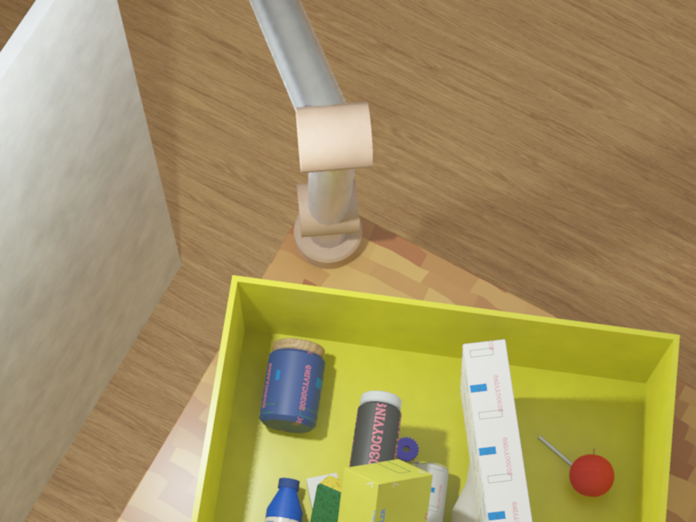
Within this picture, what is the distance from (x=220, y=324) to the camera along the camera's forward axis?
3.350 m

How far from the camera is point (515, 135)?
3488 millimetres

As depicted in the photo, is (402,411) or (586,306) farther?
(586,306)

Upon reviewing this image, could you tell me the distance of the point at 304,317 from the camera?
243.0cm

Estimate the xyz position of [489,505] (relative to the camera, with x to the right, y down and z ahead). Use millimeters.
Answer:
(177, 306, 2174)

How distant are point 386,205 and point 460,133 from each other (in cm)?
21.5

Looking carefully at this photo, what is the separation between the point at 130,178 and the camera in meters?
2.810

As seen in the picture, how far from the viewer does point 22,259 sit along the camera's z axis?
251.4 centimetres

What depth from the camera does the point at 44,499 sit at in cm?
323.2

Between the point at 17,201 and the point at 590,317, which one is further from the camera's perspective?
the point at 590,317

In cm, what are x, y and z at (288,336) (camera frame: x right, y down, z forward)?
(-8.7, 10.9, 252.3)

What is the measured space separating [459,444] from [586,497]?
19.4 cm

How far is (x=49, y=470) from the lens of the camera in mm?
3217

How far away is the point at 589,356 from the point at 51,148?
802 millimetres

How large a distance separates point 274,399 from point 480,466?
1.163 ft

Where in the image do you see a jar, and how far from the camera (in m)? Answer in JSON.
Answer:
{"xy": [293, 386], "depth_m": 2.414}

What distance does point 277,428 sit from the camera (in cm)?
245.4

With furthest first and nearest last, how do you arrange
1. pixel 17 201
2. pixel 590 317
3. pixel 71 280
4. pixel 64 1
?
pixel 590 317, pixel 71 280, pixel 17 201, pixel 64 1
